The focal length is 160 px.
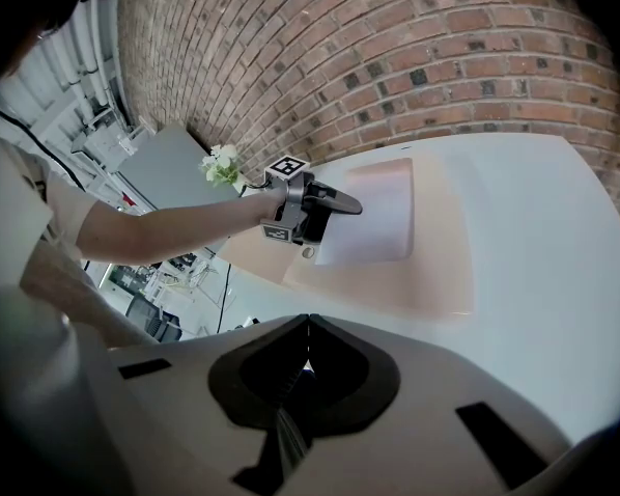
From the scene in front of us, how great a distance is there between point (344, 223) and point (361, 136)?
1.313 feet

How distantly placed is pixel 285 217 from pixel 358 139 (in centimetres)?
45.5

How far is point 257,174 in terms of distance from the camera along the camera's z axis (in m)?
0.954

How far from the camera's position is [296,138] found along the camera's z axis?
0.586 metres

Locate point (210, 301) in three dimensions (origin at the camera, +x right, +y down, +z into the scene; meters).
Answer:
(-1.469, 0.807, 2.051)

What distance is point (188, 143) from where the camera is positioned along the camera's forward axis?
76.6cm

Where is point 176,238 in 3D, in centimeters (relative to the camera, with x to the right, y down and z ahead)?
(-19.4, -1.2, 18.7)

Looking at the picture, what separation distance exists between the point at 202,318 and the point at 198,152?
2.234m

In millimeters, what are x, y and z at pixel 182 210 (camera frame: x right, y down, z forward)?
(-198, -57, 200)

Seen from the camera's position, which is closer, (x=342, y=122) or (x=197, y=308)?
(x=342, y=122)

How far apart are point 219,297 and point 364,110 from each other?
2.401 m

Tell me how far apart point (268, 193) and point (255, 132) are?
63.5cm

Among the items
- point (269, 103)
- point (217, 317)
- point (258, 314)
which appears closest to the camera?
point (258, 314)

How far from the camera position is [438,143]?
0.298 m

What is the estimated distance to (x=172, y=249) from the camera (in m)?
0.189

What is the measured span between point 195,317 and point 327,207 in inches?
115.93

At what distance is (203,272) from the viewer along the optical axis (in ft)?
5.249

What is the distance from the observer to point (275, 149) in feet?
2.282

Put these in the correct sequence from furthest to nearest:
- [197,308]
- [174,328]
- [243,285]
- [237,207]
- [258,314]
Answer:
1. [197,308]
2. [174,328]
3. [243,285]
4. [258,314]
5. [237,207]

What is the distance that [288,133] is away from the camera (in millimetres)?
578

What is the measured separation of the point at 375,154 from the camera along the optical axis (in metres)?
0.437

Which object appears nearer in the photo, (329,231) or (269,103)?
(329,231)
